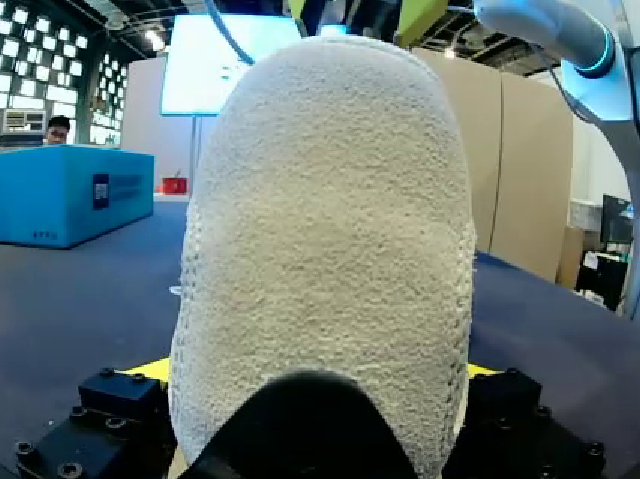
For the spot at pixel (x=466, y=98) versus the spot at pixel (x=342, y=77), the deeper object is the spot at pixel (x=466, y=98).
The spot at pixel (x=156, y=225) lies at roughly five hundred thirty-nine millimetres from the camera.
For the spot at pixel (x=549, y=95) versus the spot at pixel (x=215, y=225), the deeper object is the spot at pixel (x=549, y=95).
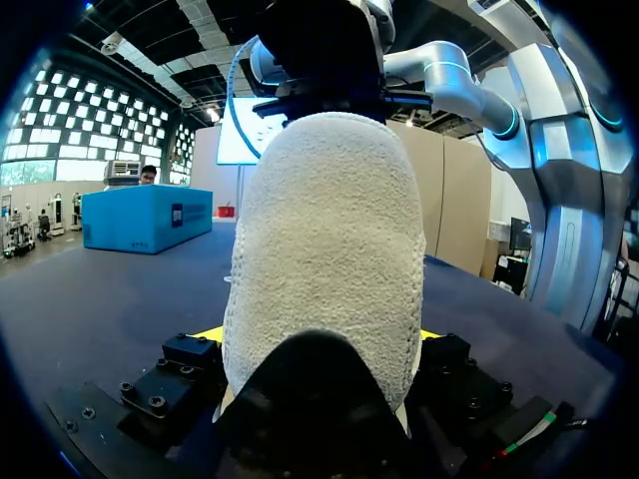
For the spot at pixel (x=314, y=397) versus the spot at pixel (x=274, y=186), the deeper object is the spot at pixel (x=274, y=186).
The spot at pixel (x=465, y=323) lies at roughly one hundred seventy-one millimetres from the camera.
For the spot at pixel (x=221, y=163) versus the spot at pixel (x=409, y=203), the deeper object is the spot at pixel (x=221, y=163).
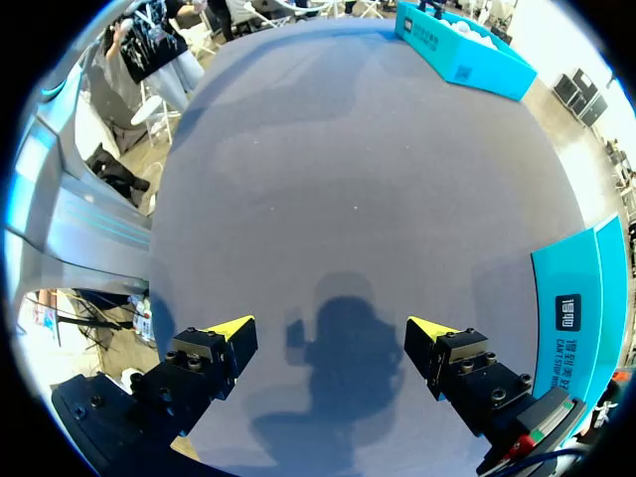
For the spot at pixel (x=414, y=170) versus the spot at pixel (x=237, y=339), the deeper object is the spot at pixel (x=414, y=170).
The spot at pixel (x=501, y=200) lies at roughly two hundred fifty millimetres from the camera.
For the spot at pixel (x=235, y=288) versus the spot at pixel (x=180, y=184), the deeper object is the spot at pixel (x=180, y=184).
